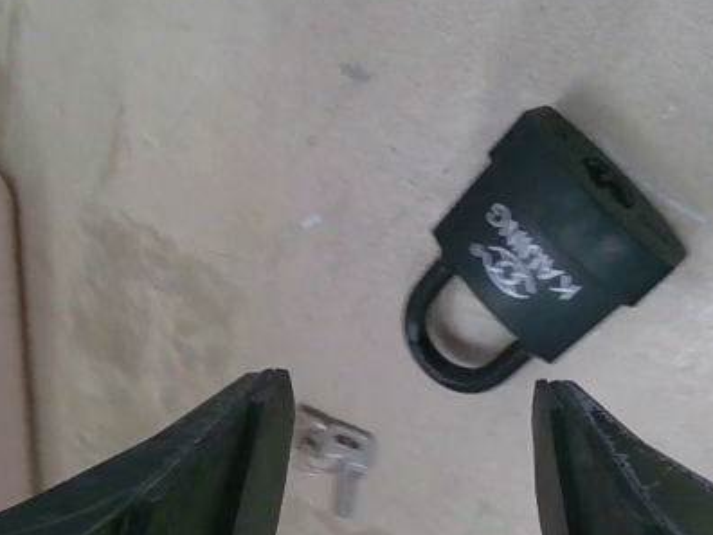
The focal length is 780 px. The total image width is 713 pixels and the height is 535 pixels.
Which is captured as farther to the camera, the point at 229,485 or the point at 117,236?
the point at 117,236

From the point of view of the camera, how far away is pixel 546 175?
0.639ft

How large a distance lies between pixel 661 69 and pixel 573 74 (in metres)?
0.02

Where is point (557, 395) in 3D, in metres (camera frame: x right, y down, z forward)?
(0.035, 0.022, 0.131)

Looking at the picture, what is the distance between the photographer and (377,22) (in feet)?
0.78

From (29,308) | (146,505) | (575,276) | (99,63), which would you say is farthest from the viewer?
(29,308)

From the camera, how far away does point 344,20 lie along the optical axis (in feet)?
0.80

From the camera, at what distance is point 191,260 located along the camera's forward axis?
0.31m

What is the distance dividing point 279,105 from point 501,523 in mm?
163

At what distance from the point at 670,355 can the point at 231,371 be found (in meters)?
0.17

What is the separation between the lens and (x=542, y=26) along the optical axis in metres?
0.21

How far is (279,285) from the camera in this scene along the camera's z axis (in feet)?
0.94

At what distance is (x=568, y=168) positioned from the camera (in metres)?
0.19

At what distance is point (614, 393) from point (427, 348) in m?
0.06

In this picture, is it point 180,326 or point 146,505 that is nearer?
point 146,505

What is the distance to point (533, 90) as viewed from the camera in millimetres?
218

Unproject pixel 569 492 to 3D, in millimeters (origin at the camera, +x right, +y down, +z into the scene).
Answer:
(32, 34, 114)

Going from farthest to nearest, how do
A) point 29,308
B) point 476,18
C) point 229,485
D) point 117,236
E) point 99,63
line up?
1. point 29,308
2. point 117,236
3. point 99,63
4. point 476,18
5. point 229,485

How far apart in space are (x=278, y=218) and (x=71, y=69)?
4.07 inches

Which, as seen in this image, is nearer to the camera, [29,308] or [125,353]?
[125,353]

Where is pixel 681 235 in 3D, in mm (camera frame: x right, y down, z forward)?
(91, -9, 208)

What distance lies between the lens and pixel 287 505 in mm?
320

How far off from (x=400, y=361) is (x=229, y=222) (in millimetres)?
81
